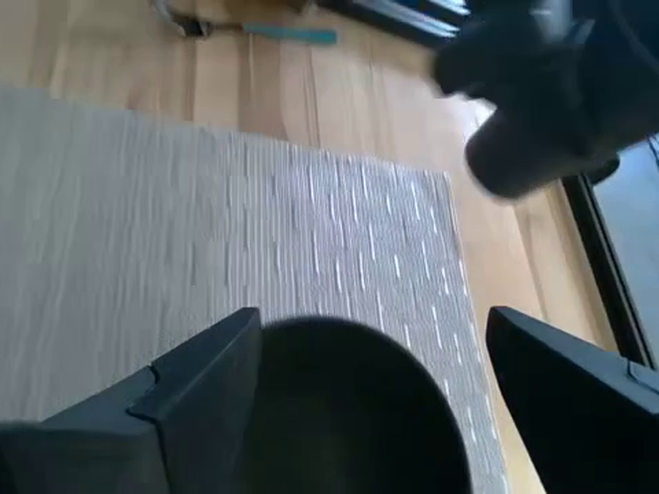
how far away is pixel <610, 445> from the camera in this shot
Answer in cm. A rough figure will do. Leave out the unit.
7
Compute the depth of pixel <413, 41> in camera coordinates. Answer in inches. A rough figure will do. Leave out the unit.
19
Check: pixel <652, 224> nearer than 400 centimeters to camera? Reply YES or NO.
YES
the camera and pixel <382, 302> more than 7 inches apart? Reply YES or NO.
YES
